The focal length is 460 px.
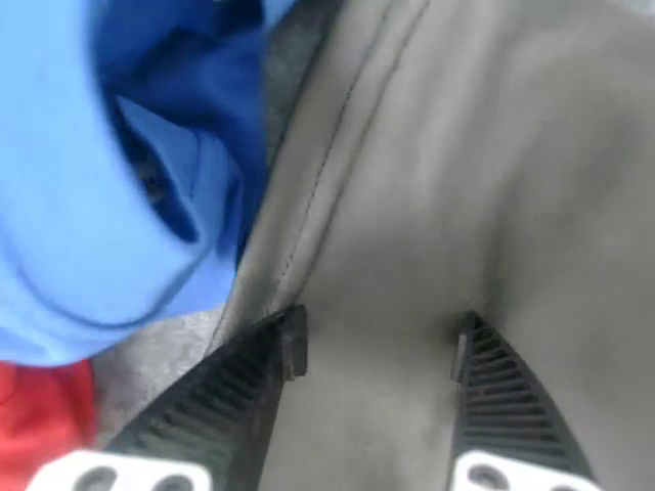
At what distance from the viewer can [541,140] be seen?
11.4 centimetres

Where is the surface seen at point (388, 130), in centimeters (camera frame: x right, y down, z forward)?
(1.3, -2.9, 11.4)

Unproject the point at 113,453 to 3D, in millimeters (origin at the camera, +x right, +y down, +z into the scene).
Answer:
(-37, 34, 77)

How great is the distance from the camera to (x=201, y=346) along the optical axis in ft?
0.445

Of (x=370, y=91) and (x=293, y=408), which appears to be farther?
(x=293, y=408)

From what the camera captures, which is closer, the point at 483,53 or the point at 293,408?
the point at 483,53

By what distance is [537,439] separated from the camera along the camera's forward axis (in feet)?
0.265

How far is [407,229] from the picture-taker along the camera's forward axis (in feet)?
0.397

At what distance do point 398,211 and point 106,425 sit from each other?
0.112 m

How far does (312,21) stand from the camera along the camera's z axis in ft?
0.378

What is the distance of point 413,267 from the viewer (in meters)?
0.124

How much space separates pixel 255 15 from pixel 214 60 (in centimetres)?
1.4

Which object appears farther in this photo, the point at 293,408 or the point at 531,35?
the point at 293,408

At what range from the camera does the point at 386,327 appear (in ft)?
0.415

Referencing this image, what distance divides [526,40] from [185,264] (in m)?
0.093

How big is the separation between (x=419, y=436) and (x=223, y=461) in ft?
0.225

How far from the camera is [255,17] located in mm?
109

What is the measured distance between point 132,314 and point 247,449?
1.37 inches

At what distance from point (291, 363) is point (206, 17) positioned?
85 millimetres

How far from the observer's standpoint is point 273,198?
4.70 inches

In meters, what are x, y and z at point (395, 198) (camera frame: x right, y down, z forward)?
(0.015, -0.012, 0.119)
